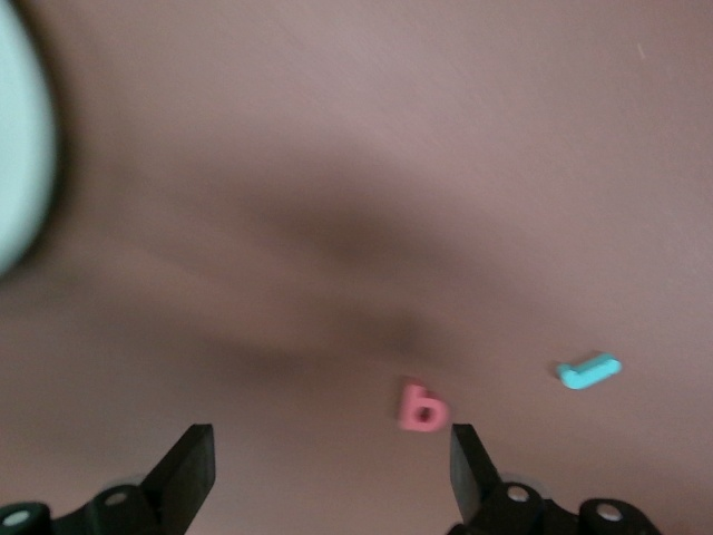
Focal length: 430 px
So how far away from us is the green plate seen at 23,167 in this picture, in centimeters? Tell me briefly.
The distance from the camera to the green plate seen at 23,167 is 20.3 cm.
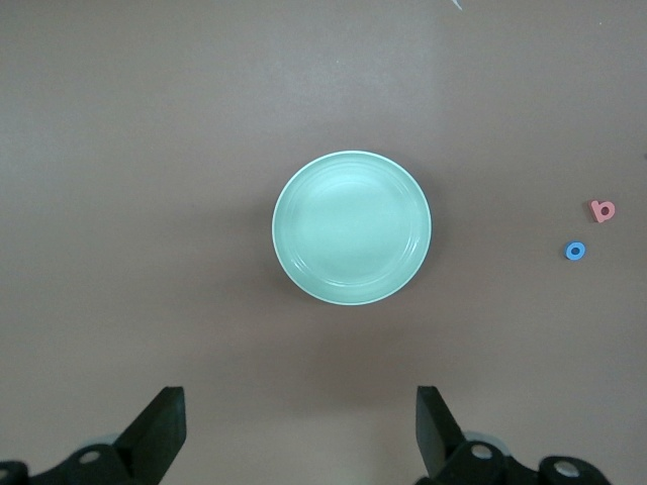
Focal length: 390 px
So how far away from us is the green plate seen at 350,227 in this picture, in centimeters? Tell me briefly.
The distance from the camera to the green plate seen at 350,227 is 50.9 cm.
